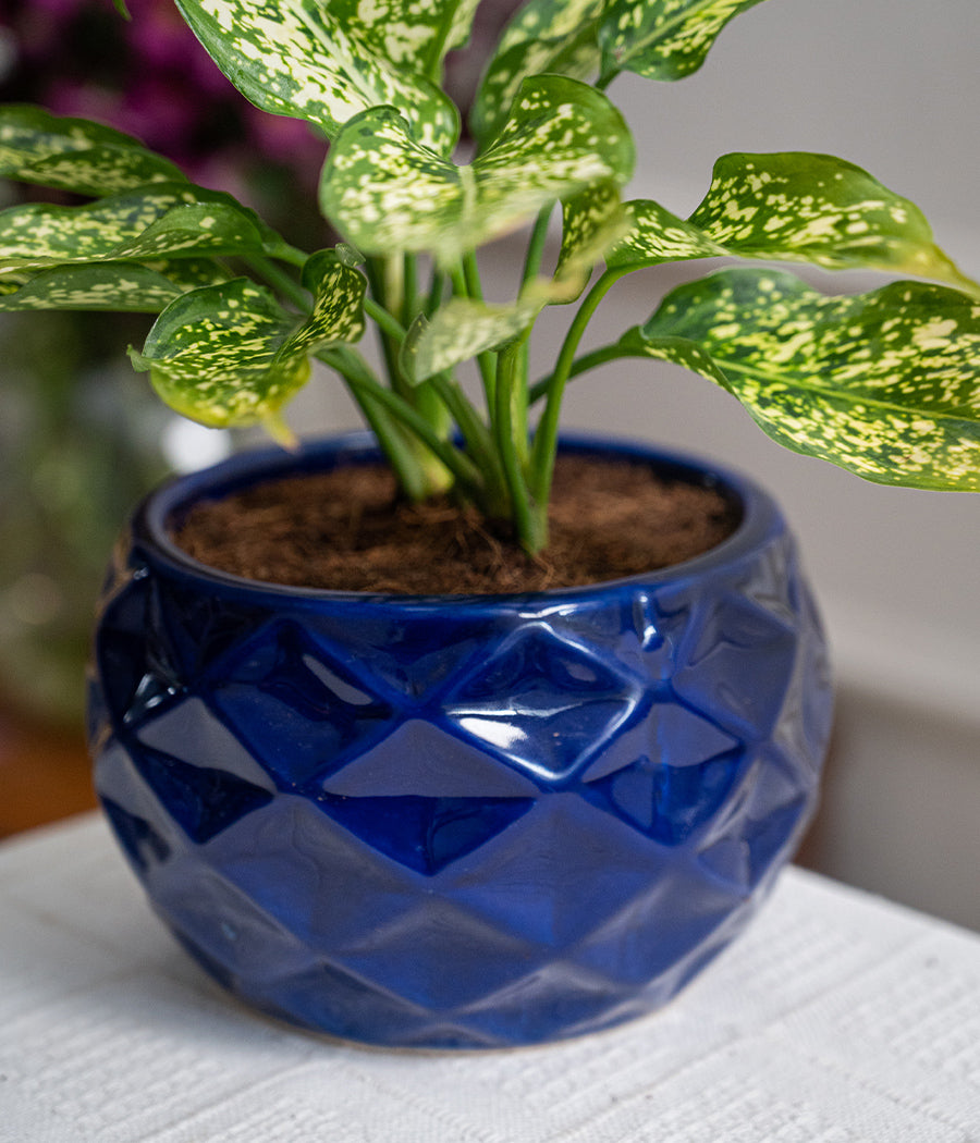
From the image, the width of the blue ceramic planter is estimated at 0.145 m.
